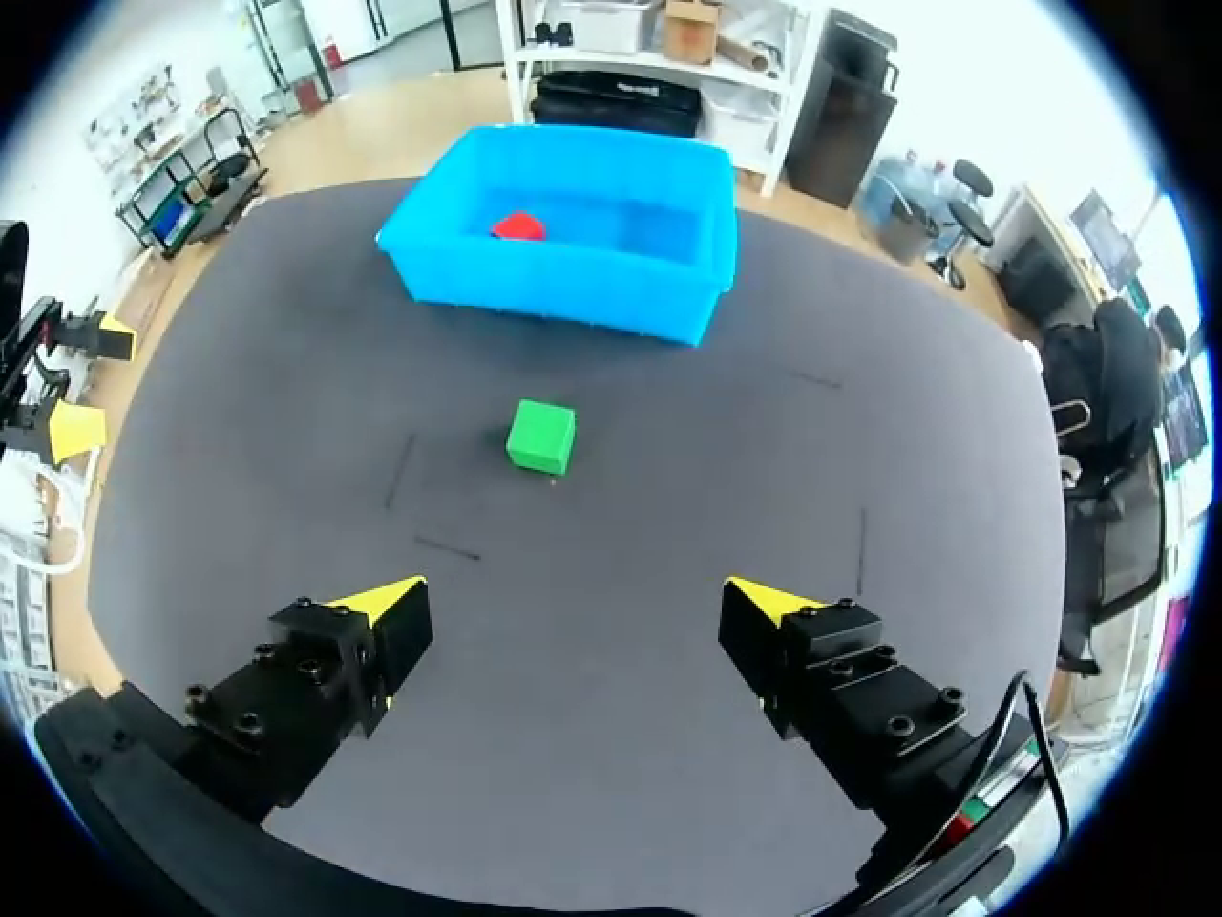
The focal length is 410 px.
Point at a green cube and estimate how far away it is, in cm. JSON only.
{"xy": [539, 436], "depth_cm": 21.3}
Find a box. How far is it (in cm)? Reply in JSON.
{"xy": [556, 287], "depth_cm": 23.7}
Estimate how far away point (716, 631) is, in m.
0.202
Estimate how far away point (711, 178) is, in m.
0.271
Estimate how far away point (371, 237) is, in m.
0.315
